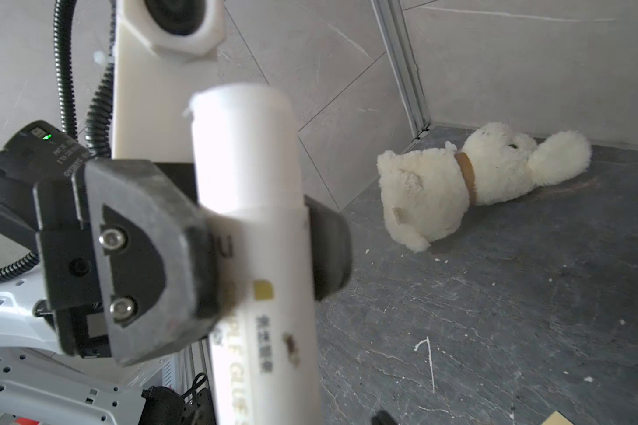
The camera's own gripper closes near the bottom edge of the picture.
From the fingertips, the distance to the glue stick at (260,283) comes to 6.1 centimetres.
